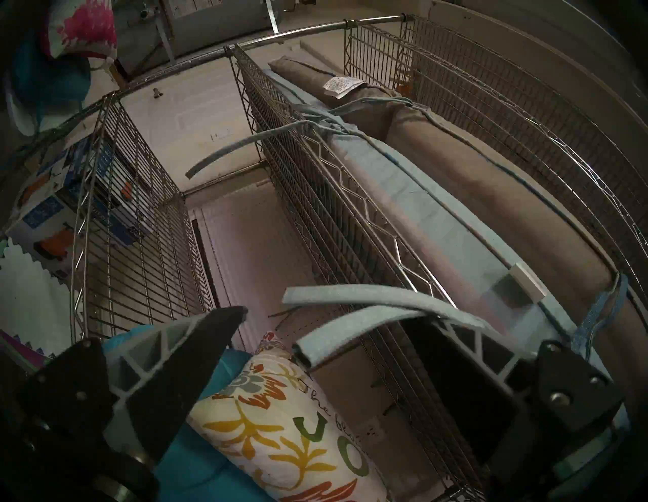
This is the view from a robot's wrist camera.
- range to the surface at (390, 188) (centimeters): 30.9
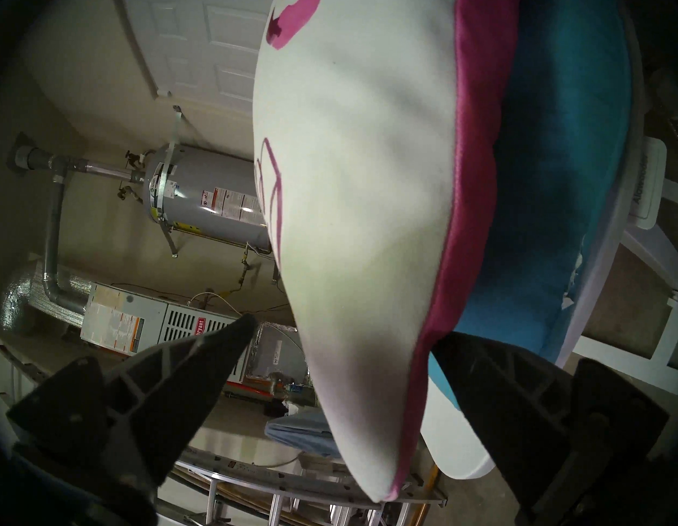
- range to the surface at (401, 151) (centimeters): 8.0
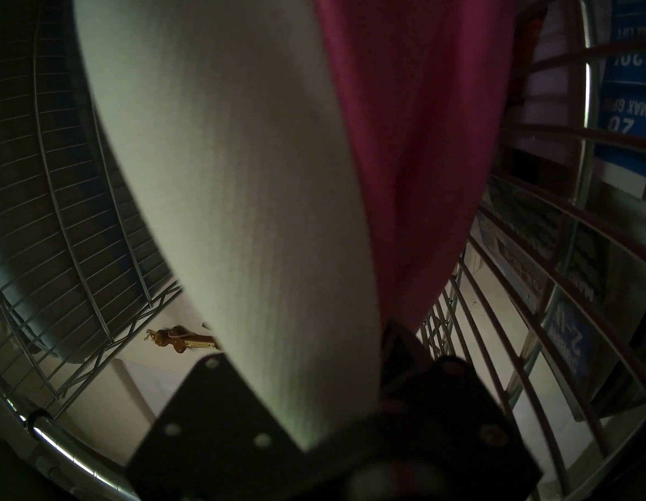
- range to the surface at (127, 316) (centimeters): 32.1
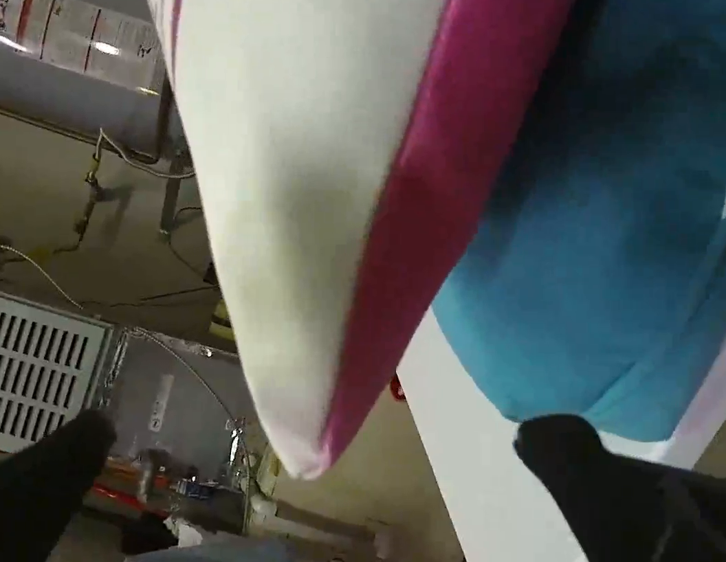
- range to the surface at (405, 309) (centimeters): 14.3
